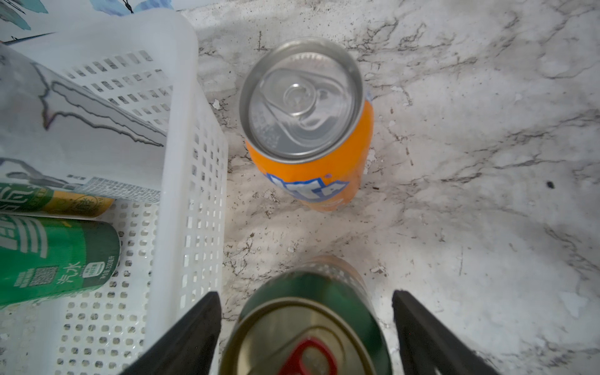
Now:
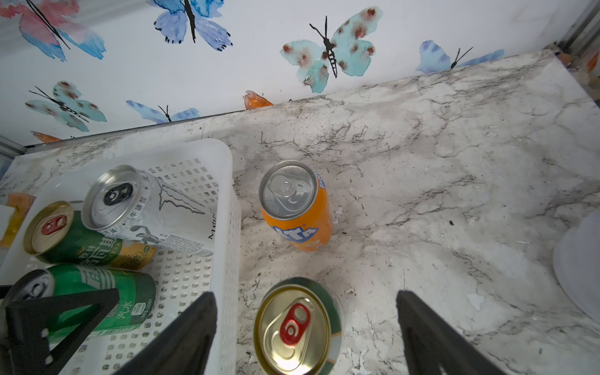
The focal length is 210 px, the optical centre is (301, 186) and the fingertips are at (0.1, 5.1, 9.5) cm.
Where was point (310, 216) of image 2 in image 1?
[340, 160]
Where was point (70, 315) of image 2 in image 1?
out of view
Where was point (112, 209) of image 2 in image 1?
out of view
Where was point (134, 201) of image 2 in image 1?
out of view
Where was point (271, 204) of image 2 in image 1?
[263, 130]
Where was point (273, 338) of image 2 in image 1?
out of view
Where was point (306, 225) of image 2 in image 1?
[330, 176]
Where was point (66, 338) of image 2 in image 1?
out of view
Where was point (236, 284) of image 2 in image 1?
[219, 248]
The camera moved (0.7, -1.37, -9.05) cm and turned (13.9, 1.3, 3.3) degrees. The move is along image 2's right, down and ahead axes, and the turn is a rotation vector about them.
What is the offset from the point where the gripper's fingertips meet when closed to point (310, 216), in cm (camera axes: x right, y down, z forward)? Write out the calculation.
In image 1: (340, 160)
Lens distortion: small
Corrected for the turn = (340, 160) rotated by (-13.9, -1.3, -3.3) degrees = (335, 209)
Parallax in x = 335 − 310 = 25 px
Pixels from centre = 335 − 301 = 34 px
Depth = (focal length × move right − pixels from centre × move ahead) ÷ parallax = (210 × 0.7 − 34 × (-9.05)) ÷ 25 = (147 − (-307.7)) ÷ 25 = 454.7 ÷ 25 = 18.2 cm
Right of the camera ≈ 0.8 cm
Down from the camera ≈ 2.4 cm
Offset = (right, down, depth) − fingertips = (0.8, 2.4, 18.2) − (0.1, 5.1, 9.5) = (0.7, -2.7, 8.7) cm
Would the fingertips close on that exact spot? no
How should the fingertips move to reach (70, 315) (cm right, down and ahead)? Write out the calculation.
In image 1: out of view, so can't triangulate
Depth ≈ 17.5 cm
Right of the camera ≈ -19.3 cm
Down from the camera ≈ 10.1 cm
Offset = (right, down, depth) − fingertips = (-19.3, 10.1, 17.5) − (0.1, 5.1, 9.5) = (-19.4, 5.0, 8.0) cm
Would the fingertips close on that exact spot? no
